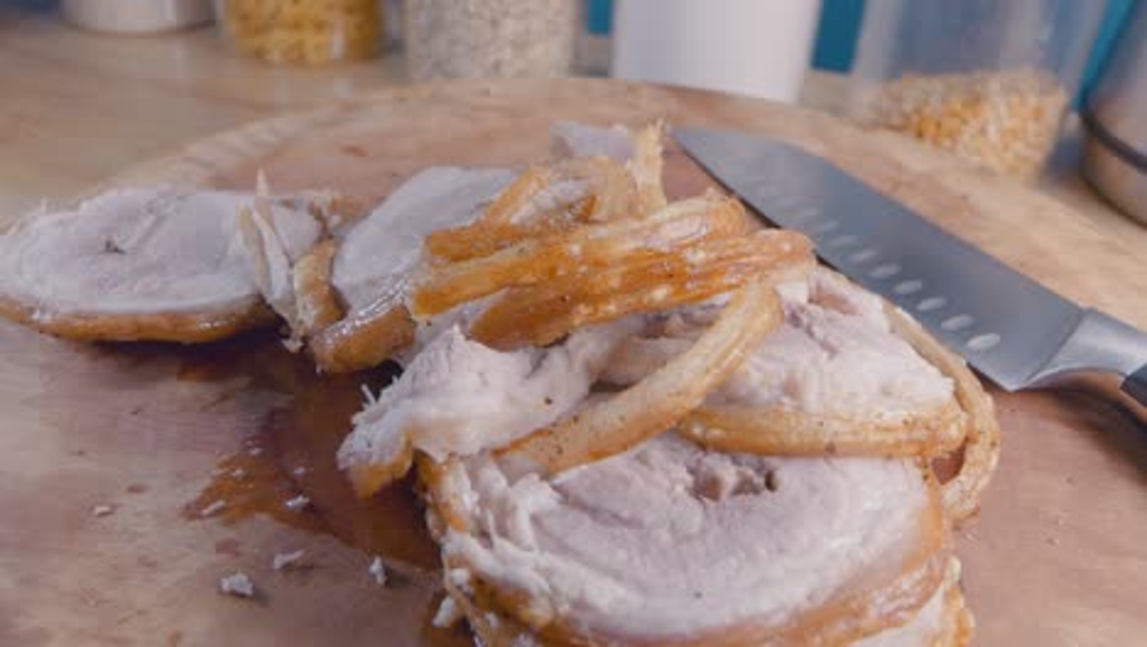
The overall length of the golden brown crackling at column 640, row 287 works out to eighty-five millimetres.
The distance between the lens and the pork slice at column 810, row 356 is four hundred twenty-one millimetres.
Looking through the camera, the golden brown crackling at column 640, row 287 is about four hundred twenty-eight millimetres away.
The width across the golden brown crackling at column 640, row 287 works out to fourteen millimetres.
